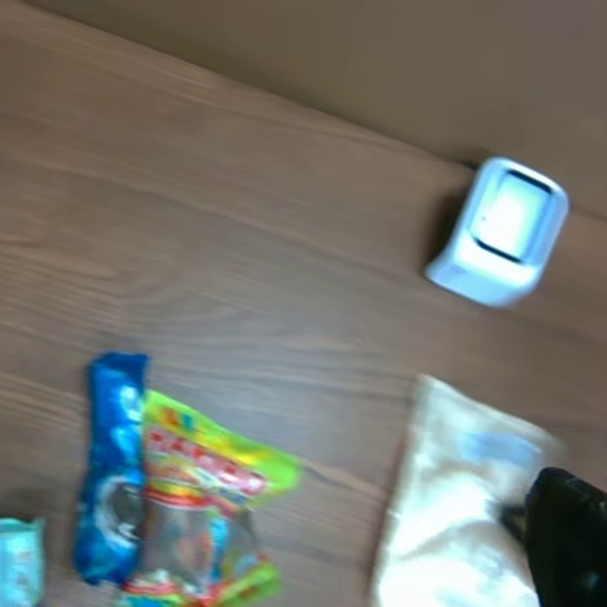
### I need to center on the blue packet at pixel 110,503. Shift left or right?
left

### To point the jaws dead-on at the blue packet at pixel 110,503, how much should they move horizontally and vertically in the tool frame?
9.7 cm to the left, then 26.4 cm down

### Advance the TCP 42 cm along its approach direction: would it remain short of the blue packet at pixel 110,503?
No

